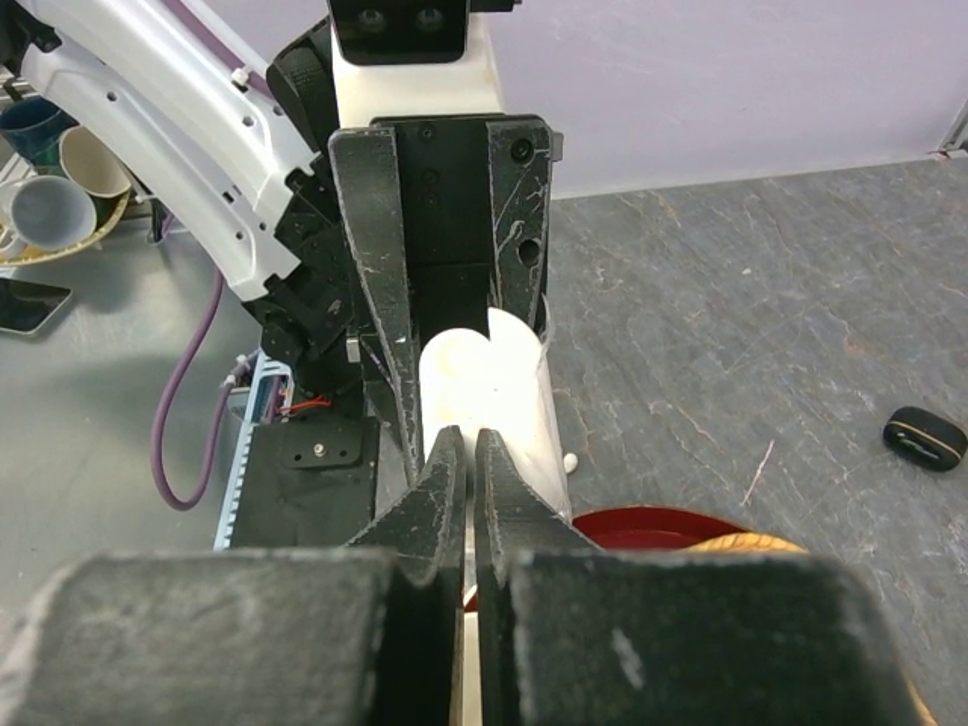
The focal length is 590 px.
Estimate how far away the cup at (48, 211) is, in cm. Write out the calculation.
True span ≈ 8.5 cm
Edges: (48, 176), (48, 251)
Span in the image = 251 − 176 = 75 px
Distance from the camera = focal length × true span ÷ span in the image = 590 × 8.5 ÷ 75 = 66.9 cm
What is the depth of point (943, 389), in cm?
50.2
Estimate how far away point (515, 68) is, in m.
0.66
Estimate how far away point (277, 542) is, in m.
0.47
